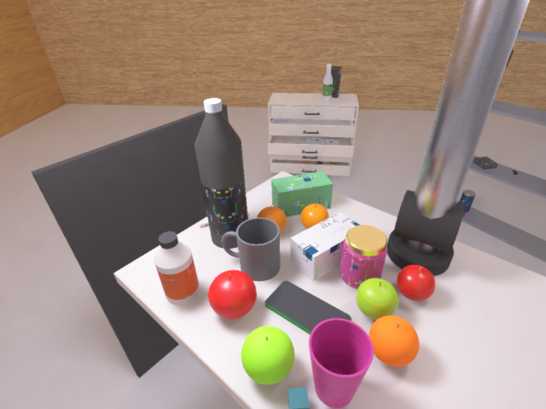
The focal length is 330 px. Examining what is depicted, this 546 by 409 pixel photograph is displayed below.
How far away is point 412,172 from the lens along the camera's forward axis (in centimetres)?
235.8

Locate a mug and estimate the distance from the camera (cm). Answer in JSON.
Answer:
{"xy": [257, 256], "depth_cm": 60.5}

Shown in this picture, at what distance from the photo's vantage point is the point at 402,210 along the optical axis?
2.013 feet

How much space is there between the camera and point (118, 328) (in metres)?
1.047

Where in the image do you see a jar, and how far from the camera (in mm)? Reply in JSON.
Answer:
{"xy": [363, 255], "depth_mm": 568}

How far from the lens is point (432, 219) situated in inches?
23.29

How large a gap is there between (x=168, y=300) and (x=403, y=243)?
0.471m

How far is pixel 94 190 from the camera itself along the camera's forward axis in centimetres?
82.4

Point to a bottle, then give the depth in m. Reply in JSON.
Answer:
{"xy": [221, 174], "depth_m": 0.615}

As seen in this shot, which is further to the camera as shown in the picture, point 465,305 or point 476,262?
point 476,262

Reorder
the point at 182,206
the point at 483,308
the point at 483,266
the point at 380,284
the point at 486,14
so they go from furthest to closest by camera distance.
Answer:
the point at 182,206 > the point at 483,266 > the point at 483,308 > the point at 380,284 > the point at 486,14

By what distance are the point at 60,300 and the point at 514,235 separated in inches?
90.45

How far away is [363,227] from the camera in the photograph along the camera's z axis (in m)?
0.608

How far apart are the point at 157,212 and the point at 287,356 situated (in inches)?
26.76

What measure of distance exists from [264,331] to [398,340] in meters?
0.191

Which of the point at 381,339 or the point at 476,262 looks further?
the point at 476,262

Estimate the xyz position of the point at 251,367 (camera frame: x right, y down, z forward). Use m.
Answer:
(-0.030, 0.224, 0.452)

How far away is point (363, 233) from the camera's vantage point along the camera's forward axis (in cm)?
59.6

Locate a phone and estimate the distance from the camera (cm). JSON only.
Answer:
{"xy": [301, 307], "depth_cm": 58.3}

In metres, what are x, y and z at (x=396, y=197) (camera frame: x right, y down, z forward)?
(0.789, -0.046, 2.111)

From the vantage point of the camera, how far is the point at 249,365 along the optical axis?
45.4 cm
